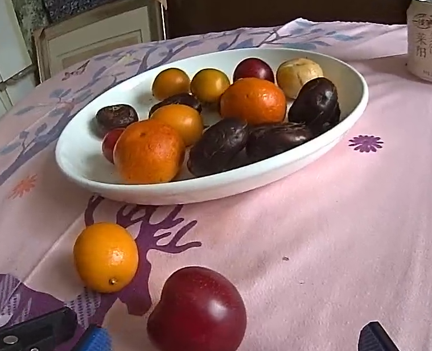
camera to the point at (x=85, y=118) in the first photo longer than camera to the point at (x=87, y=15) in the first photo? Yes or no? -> No
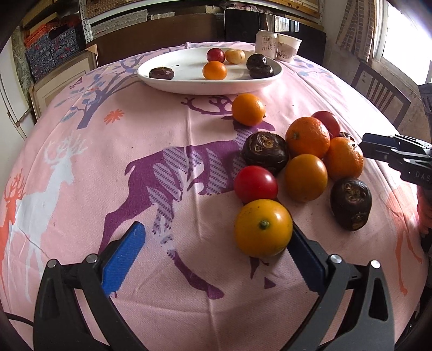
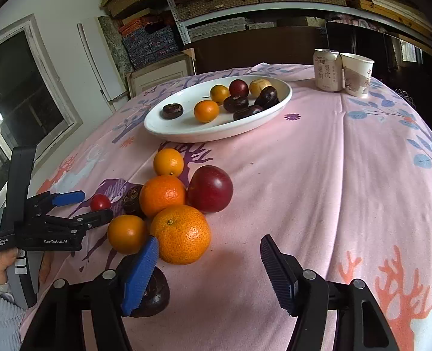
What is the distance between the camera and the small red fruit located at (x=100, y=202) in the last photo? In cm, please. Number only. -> 19.0
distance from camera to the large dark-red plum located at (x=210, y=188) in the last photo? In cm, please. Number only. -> 14.3
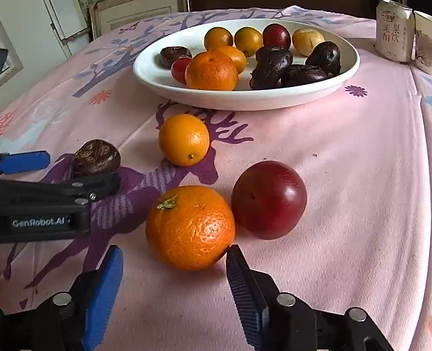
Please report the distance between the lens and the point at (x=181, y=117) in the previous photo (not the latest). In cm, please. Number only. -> 33.5
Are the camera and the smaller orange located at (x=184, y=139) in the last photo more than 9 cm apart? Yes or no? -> Yes
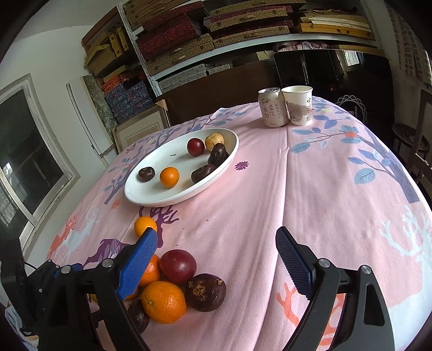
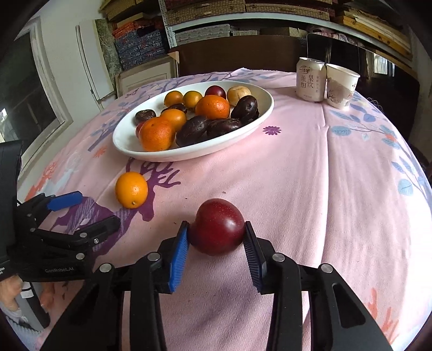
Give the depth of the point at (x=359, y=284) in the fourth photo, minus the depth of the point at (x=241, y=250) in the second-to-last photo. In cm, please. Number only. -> -6.4
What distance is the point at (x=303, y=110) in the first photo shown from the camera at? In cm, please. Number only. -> 23.3
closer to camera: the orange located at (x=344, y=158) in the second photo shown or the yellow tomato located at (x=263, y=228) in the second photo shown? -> yellow tomato
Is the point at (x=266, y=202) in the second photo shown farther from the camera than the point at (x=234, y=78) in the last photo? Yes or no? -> No
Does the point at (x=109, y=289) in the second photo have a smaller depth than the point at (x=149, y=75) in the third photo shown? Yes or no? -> Yes
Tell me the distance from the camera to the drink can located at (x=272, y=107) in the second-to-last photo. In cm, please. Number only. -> 33.2
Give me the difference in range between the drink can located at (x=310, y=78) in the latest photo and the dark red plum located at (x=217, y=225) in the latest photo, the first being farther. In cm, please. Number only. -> 13.5
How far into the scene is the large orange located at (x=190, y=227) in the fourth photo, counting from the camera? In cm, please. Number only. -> 10.9
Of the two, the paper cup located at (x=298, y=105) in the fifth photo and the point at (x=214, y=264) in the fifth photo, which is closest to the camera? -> point at (x=214, y=264) in the fifth photo
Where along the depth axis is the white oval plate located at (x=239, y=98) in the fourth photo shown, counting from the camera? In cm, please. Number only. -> 17.8
